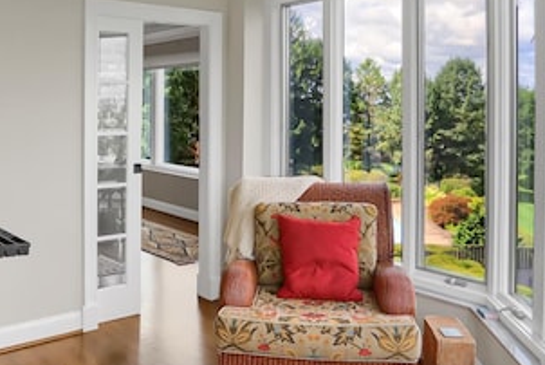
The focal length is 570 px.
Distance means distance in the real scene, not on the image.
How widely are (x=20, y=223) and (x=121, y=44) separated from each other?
1314 mm

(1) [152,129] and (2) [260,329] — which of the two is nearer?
(2) [260,329]

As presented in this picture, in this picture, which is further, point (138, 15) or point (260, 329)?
point (138, 15)

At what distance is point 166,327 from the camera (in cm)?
374

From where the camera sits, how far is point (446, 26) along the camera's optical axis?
10.7 ft

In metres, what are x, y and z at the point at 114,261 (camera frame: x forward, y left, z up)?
(3.86, 1.08, -0.52)

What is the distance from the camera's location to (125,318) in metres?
3.88

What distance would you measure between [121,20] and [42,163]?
3.52 feet

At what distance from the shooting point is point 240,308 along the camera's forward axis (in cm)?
273

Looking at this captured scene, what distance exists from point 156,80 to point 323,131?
13.7ft

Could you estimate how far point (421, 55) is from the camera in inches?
132

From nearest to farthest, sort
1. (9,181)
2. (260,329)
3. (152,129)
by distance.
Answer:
(260,329) < (9,181) < (152,129)

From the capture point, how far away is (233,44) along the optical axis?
4.03 metres

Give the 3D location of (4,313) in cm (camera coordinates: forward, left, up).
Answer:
(326, 155, -75)

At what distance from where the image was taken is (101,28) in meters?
3.52

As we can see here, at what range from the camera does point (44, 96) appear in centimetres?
325

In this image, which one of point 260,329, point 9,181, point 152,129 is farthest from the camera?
point 152,129

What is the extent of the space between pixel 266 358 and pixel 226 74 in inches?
85.1

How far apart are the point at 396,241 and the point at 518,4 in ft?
4.88

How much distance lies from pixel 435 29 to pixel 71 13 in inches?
85.1

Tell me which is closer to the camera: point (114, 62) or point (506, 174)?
point (506, 174)

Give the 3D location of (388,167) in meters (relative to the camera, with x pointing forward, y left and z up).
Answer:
(3.61, -0.70, 0.11)

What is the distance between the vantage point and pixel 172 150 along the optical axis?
7474 mm
